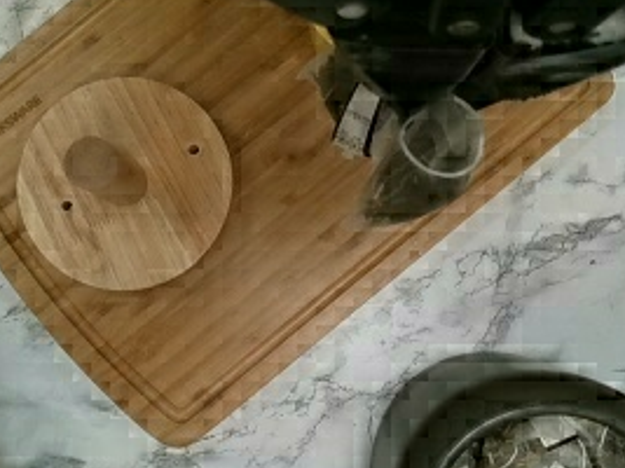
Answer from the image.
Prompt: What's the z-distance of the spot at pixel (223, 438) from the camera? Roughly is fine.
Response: About 0.50 meters.

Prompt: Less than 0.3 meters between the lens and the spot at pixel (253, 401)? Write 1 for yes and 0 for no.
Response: 0

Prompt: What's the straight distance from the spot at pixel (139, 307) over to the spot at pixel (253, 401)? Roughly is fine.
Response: 0.10 meters or so.

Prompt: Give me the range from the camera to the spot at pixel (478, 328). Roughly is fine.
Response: 0.50 meters from the camera.

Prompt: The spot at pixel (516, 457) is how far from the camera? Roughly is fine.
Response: The depth is 0.38 meters.

